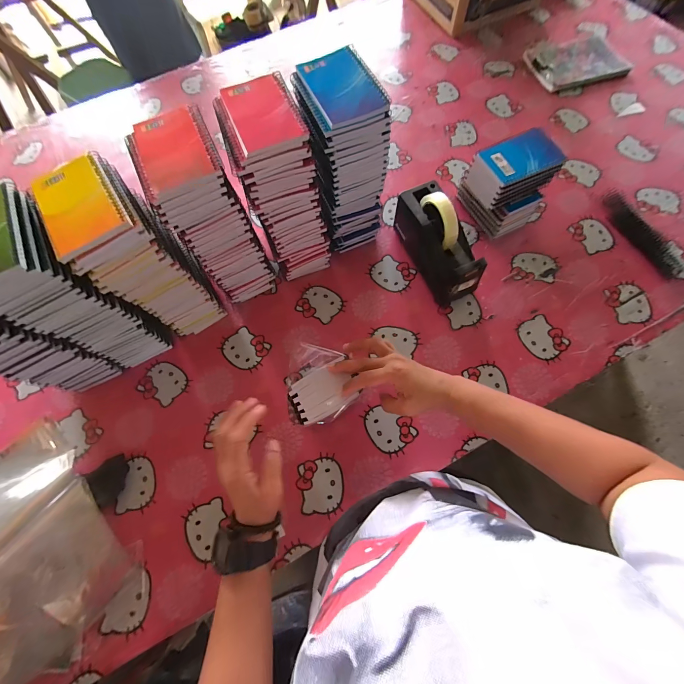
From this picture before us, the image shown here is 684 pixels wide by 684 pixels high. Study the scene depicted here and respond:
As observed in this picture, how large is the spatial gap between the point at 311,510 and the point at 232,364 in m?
0.280

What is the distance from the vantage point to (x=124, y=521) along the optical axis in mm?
457

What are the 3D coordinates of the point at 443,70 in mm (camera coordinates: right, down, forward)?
(270, -720, 776)

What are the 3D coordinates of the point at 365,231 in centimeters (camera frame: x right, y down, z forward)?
(4.8, -21.9, 58.2)

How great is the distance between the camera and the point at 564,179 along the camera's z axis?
24.98 inches

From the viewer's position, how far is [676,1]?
1287 millimetres

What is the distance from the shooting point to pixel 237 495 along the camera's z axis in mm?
308

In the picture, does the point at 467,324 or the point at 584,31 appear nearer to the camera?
the point at 467,324

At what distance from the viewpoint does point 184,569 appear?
43.1 centimetres

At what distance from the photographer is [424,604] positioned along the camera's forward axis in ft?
0.645

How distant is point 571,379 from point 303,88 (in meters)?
0.605

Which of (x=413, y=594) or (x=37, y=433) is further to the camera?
(x=37, y=433)

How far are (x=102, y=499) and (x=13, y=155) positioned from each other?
0.901 meters

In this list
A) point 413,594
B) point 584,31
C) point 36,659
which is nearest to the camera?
point 413,594

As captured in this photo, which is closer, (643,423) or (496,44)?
(496,44)

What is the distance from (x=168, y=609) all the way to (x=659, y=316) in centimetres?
92.4

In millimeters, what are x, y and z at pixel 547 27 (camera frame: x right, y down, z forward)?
(558, -855, 797)

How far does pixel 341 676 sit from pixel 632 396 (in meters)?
1.638

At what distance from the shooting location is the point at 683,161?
2.077 feet

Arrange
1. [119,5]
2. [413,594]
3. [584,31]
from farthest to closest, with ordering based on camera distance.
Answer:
[119,5]
[584,31]
[413,594]

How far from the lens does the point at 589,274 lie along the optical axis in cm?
55.3

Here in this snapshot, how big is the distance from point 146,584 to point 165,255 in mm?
475

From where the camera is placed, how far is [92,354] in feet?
1.562
